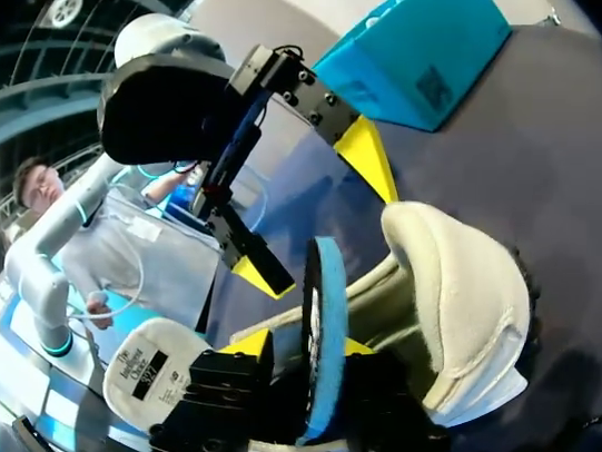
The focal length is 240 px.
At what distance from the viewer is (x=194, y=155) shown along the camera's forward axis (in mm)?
145

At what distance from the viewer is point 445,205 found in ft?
0.588

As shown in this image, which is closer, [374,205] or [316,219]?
[374,205]

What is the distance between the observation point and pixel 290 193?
54.6 centimetres

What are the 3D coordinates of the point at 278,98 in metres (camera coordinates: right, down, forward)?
(-0.164, -0.964, 1.579)

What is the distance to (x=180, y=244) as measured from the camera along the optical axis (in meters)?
0.799

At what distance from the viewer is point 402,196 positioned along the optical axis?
23.2 centimetres

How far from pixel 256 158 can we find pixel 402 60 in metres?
1.743

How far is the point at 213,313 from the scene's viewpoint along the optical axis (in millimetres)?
579

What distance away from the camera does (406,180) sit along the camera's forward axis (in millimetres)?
239

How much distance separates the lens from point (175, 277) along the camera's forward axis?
73.5 cm

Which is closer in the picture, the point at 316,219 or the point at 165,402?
the point at 165,402

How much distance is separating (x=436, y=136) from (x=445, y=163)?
0.168 ft

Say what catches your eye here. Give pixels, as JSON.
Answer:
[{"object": "insole", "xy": [319, 327]}]

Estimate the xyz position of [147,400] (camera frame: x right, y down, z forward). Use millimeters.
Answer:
(-88, 96, 83)

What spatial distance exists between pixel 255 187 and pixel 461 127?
1.795m

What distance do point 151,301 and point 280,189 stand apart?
1.944 feet
